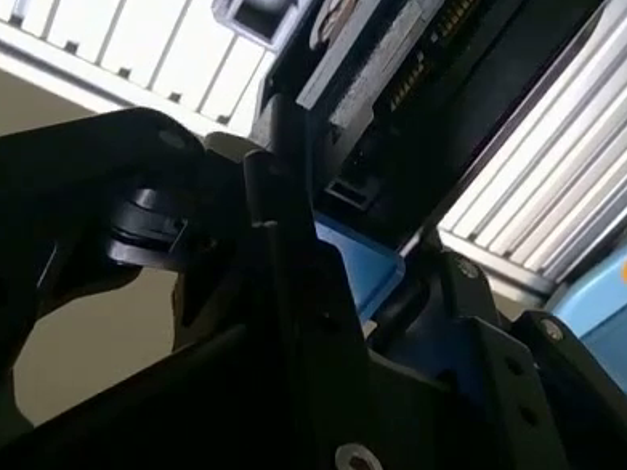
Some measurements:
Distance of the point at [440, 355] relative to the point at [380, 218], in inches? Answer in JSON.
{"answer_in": 1.5}
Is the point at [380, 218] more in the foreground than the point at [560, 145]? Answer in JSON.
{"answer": true}
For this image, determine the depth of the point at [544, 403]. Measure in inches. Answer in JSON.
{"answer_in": 3.5}
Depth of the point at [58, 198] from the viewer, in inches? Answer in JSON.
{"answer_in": 3.4}
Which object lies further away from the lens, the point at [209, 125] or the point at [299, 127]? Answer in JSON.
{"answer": "point at [209, 125]"}
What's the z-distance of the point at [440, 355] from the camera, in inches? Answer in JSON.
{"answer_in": 4.2}
